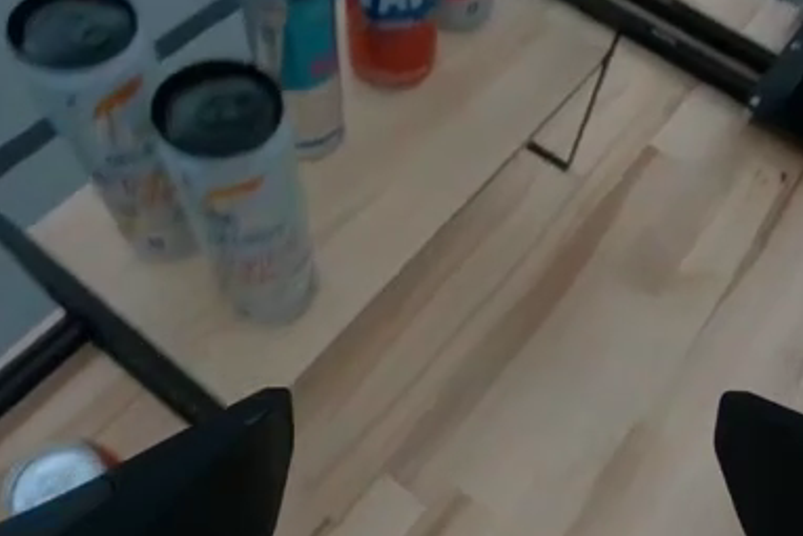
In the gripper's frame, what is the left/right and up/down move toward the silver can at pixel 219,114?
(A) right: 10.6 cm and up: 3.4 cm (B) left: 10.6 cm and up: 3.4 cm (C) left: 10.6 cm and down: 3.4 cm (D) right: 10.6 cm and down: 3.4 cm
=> (B)
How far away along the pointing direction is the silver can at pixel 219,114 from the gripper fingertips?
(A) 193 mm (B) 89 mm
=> (A)
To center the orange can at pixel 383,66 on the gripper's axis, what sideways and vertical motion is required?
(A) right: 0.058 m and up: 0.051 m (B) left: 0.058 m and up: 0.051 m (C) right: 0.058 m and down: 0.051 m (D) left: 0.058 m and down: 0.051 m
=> (B)
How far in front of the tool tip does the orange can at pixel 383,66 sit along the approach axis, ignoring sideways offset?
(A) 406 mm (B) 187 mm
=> (A)
